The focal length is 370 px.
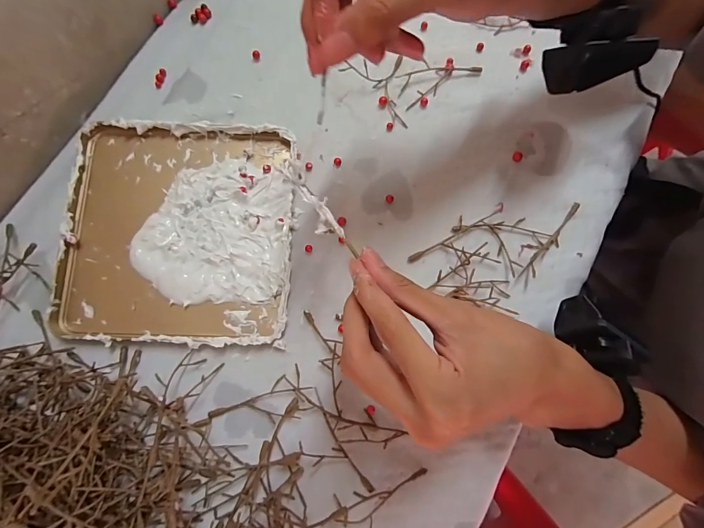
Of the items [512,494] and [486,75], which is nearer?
[486,75]

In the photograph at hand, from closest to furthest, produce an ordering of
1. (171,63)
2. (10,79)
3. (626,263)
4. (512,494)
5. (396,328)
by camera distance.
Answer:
(396,328)
(10,79)
(171,63)
(626,263)
(512,494)

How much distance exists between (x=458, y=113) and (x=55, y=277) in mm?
376

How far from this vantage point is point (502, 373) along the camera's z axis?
0.592ft

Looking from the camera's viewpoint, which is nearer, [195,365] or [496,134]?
[195,365]

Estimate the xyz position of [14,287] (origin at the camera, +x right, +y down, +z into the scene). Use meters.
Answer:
(-0.298, 0.021, 0.330)

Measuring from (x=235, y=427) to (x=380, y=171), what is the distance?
9.67 inches

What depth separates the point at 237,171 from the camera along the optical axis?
1.079 feet

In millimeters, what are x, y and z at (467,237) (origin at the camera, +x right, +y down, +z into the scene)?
(100, -23, 323)

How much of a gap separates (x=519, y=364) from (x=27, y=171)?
430mm

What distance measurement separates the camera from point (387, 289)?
0.204m

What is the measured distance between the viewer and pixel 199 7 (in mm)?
390

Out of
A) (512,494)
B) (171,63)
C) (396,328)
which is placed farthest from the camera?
(512,494)

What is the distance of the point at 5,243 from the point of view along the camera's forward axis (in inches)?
12.95

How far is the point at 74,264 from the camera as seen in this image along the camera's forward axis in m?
0.319

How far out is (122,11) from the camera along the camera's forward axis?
352mm

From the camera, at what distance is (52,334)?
297 millimetres

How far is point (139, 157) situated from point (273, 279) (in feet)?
0.552

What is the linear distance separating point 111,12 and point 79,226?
200mm

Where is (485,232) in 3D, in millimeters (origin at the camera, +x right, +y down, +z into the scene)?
(115, -27, 322)

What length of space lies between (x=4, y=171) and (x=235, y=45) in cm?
23.4

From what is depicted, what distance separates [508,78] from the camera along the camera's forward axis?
360 mm

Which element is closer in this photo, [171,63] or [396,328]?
[396,328]
